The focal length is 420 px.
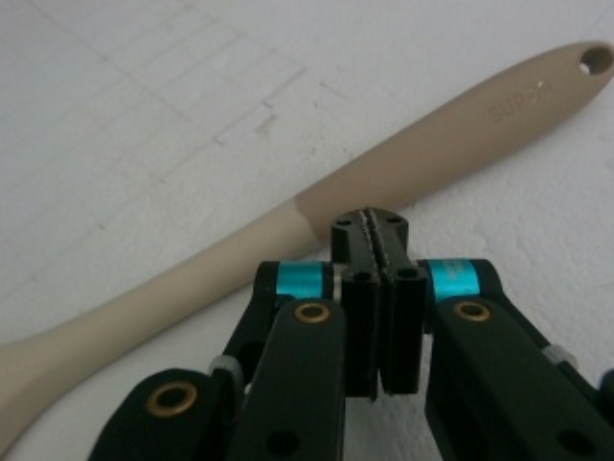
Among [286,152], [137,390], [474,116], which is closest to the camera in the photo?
[137,390]

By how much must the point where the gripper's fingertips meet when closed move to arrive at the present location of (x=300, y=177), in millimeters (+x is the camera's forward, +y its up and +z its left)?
(19, 23, 15)

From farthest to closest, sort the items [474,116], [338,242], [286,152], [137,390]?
[286,152] → [474,116] → [338,242] → [137,390]

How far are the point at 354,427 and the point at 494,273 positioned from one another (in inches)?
1.85

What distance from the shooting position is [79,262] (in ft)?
0.41

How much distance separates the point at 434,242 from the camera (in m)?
0.11

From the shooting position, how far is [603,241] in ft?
0.35

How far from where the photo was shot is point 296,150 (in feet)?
0.45

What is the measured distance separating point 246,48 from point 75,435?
14.4 centimetres

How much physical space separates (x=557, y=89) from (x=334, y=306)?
0.301 feet

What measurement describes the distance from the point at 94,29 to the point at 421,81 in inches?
5.85

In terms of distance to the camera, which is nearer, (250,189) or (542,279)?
(542,279)

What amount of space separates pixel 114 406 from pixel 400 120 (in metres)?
0.12

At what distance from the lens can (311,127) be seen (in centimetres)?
14.2

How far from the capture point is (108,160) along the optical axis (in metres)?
0.14

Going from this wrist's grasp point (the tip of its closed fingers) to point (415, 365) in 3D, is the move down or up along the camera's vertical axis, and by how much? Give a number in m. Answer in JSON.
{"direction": "down", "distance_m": 0.018}

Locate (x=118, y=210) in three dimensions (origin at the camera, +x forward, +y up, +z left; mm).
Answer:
(133, 6, 59)

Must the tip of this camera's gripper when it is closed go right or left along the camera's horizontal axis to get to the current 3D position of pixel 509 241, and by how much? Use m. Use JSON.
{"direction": "right", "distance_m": 0.042}

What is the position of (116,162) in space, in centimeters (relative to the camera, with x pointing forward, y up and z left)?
(14.4, 2.3, 6.5)

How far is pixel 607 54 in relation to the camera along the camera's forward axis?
4.47 inches

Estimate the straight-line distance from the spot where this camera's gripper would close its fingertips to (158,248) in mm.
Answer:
57

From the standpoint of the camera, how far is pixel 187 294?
0.10 m

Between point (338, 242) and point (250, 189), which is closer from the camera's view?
point (338, 242)

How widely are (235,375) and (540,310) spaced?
3.01 inches

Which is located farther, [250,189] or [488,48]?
[488,48]

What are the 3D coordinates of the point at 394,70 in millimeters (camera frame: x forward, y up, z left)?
(153, 59, -33)

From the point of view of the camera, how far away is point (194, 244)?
0.12 m
